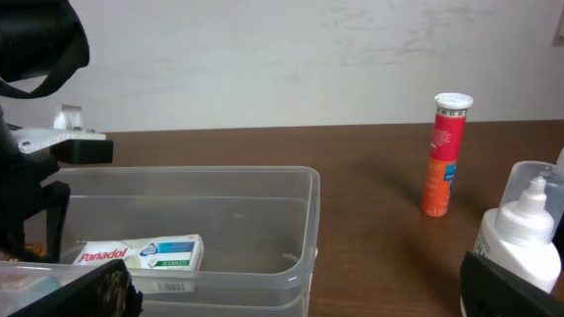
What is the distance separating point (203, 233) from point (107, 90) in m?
0.473

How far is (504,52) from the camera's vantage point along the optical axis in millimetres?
547

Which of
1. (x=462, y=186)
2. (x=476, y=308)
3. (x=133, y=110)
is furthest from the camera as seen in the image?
(x=133, y=110)

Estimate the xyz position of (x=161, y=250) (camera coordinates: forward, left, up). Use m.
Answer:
(0.304, 0.115, -0.088)

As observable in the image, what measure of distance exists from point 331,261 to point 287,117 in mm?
377

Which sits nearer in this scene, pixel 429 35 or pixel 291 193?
pixel 291 193

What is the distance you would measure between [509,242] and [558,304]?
16.0 centimetres

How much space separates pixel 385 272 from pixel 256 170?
0.157 meters

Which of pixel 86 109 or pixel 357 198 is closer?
pixel 357 198

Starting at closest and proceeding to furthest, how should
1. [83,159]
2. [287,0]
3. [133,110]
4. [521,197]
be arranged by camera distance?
[521,197]
[83,159]
[287,0]
[133,110]

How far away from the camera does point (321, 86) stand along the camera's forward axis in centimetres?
60.9

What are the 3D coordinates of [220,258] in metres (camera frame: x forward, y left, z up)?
(0.339, 0.065, -0.107)

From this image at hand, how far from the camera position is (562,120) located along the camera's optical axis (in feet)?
1.905

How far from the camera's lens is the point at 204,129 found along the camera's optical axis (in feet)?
2.214

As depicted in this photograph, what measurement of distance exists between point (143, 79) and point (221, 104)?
0.162m

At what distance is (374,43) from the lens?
1.842 ft

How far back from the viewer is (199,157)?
1.839 ft

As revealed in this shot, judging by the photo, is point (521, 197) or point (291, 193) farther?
point (291, 193)

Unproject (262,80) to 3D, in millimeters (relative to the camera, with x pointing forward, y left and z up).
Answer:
(614, 37, 149)

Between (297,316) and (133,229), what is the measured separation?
23.0cm

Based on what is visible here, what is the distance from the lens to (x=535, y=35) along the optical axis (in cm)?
53.1

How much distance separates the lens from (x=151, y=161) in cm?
56.1

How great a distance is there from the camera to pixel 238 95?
634 mm
